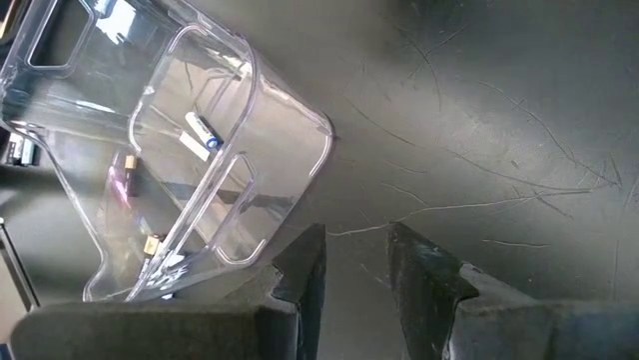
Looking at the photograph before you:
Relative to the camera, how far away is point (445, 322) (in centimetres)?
6.2

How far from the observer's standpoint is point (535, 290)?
173 millimetres

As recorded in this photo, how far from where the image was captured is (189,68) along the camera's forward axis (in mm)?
321

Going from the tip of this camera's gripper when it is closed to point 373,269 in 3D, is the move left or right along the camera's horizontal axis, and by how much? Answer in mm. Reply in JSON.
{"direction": "right", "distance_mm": 23}

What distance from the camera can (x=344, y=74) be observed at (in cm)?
24.3

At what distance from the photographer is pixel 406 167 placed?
0.213 metres

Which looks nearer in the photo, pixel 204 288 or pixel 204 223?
pixel 204 223

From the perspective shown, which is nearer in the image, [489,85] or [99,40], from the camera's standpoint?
[489,85]

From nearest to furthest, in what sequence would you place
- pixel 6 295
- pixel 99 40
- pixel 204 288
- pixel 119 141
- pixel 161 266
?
pixel 161 266 < pixel 204 288 < pixel 99 40 < pixel 119 141 < pixel 6 295

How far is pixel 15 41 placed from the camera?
265 millimetres

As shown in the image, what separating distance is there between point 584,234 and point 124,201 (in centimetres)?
38.9

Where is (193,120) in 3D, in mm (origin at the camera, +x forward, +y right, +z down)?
(300, -121, -59)

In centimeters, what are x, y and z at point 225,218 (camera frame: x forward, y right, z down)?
(18.3, -5.5, 2.0)

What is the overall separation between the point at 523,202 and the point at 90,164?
36.4cm

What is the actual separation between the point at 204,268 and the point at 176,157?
112 millimetres

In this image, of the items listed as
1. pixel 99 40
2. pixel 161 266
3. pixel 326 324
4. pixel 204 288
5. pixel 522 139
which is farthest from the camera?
pixel 99 40

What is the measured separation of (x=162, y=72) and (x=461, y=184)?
31.4 centimetres

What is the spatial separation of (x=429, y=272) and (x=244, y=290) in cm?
3.9

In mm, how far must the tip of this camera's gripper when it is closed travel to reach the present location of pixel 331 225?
123

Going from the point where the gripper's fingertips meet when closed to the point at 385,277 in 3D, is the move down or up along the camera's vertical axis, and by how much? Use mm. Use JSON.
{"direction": "down", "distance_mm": 42}

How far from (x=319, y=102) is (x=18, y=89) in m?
0.255

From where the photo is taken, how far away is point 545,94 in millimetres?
182

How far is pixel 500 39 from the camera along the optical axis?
0.196 meters

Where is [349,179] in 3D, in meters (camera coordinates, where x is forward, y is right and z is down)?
(0.230, 0.019, -0.003)

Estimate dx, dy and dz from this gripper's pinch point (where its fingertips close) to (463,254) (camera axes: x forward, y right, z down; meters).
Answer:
(0.082, 0.073, 0.023)

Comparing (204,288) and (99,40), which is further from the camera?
(99,40)

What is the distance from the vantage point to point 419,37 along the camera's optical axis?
0.220m
